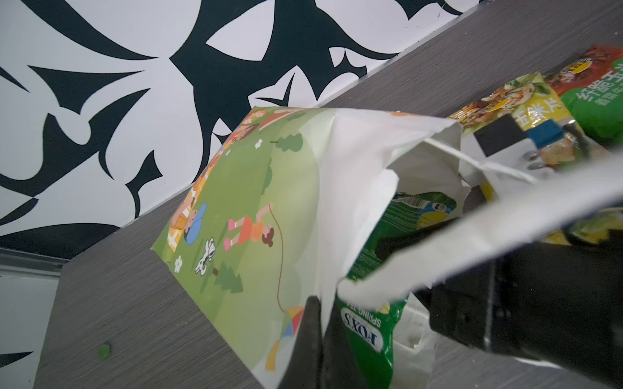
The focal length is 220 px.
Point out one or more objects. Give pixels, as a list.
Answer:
- green packet [367, 333]

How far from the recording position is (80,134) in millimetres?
336

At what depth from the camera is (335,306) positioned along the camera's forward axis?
8.6cm

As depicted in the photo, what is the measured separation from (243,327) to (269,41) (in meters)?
0.374

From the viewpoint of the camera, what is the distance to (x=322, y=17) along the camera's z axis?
357mm

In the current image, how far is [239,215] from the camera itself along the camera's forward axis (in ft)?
0.514

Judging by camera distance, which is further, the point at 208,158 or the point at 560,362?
the point at 208,158

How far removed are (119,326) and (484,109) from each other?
0.600 metres

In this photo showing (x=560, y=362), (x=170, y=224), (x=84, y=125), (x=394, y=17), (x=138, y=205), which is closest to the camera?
(x=560, y=362)

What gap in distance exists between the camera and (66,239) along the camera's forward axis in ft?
1.472

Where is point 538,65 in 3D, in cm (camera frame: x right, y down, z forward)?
(32.6, -16.9, 32.3)

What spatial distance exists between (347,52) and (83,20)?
14.61 inches

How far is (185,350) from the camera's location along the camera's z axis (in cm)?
29.4

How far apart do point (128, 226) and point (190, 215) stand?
1.195 ft

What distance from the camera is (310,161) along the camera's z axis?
128mm

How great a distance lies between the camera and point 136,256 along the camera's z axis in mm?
397

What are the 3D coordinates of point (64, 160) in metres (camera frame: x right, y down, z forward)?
(-0.413, -0.038, 0.351)

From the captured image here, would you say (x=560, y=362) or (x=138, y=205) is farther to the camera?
(x=138, y=205)
